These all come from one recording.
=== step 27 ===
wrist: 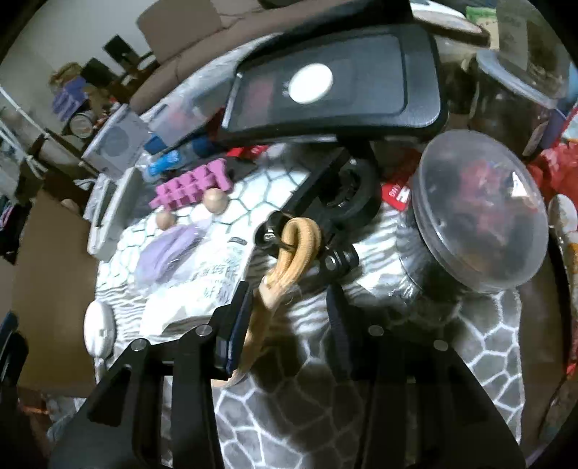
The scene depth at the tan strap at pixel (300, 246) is 11.2 centimeters.
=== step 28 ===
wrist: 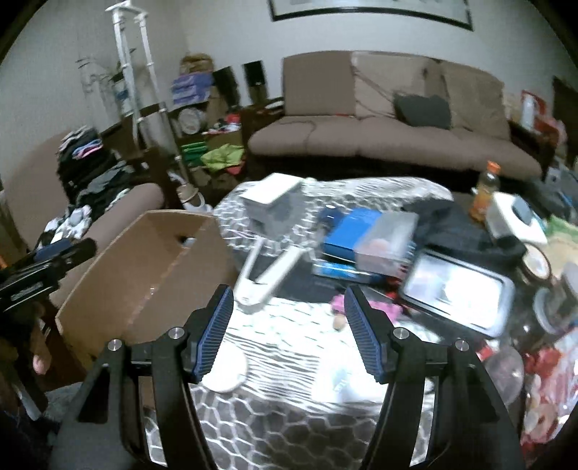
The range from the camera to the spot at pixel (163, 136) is 140.1 centimeters.
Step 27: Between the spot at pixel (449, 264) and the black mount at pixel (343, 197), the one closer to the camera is the spot at pixel (449, 264).
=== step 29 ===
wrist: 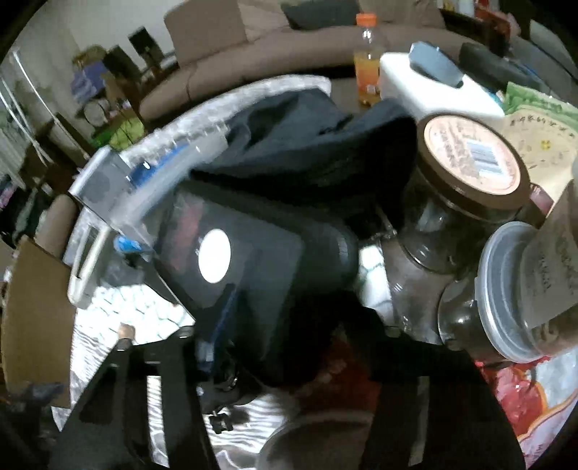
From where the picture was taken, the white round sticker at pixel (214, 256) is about 14.8 centimeters away.
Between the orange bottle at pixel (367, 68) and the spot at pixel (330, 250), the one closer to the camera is the spot at pixel (330, 250).
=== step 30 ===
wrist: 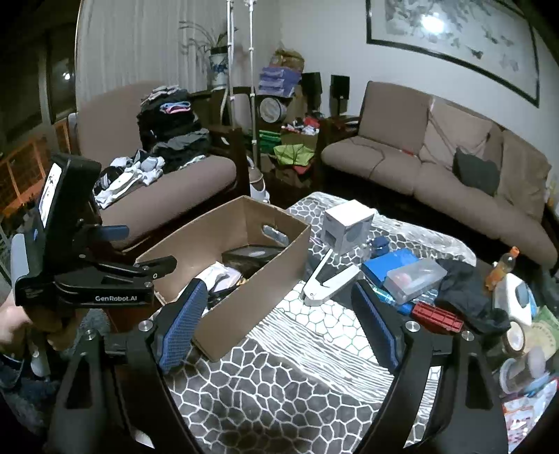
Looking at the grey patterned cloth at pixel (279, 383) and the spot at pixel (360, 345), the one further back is the spot at pixel (360, 345).
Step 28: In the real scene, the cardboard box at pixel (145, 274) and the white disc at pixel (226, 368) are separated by 25.9 centimeters, point to point.
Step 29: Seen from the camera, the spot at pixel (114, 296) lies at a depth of 24.5 centimeters.
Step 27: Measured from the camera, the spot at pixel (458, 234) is 7.4 centimeters away.
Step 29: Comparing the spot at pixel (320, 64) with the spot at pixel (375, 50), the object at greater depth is the spot at pixel (320, 64).
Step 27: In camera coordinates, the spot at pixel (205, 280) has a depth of 14.7 centimeters.
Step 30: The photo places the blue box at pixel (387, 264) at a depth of 48.2 centimeters.
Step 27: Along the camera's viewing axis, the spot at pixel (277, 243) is 12.4 centimeters out.
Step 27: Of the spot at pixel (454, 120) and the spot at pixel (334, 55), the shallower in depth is the spot at pixel (334, 55).
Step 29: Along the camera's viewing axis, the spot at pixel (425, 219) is 15.3 centimeters out.
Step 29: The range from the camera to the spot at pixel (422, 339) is 14.4 centimeters.
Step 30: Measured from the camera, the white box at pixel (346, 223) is 50.5 centimeters away.
